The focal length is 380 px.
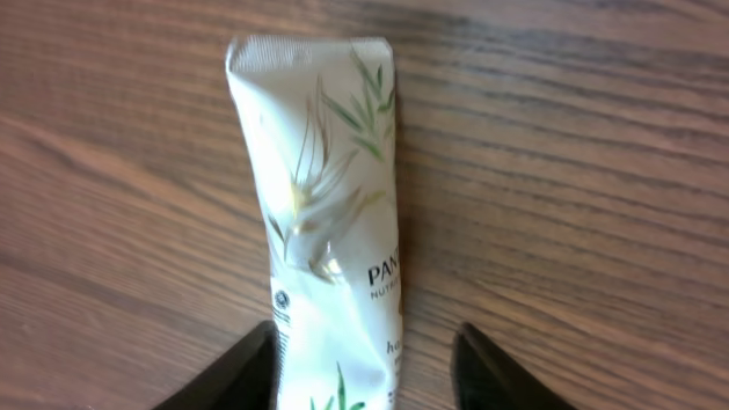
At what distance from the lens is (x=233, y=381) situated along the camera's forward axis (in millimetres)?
66

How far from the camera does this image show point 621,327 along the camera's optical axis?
0.536 feet

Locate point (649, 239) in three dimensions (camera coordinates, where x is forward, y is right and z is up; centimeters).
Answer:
(15.0, 11.5, -1.4)

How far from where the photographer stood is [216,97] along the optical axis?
0.154 metres

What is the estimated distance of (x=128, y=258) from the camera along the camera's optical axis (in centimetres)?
18.3

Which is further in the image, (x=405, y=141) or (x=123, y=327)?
(x=123, y=327)

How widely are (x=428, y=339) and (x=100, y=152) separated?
173 millimetres

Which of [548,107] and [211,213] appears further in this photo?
[211,213]

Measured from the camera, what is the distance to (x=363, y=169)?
0.108 meters

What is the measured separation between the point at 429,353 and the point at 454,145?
0.327 feet

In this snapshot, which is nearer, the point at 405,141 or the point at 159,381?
the point at 405,141

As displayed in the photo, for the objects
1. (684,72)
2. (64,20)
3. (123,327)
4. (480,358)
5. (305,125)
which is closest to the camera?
(480,358)

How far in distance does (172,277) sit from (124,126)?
7.4 centimetres

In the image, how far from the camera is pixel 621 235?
0.496 feet

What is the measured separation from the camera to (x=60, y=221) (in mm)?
182

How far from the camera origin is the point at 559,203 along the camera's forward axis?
150 mm

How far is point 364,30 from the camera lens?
140 millimetres

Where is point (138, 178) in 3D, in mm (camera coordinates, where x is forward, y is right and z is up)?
(169, -102, 12)

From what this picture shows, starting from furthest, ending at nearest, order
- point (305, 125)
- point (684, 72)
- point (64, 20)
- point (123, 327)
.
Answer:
point (123, 327)
point (64, 20)
point (684, 72)
point (305, 125)

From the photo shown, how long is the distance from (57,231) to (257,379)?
0.168m

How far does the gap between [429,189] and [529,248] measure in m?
0.049

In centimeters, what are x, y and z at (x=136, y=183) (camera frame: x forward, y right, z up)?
(17.0, -10.4, 1.0)

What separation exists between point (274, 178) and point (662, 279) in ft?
0.532
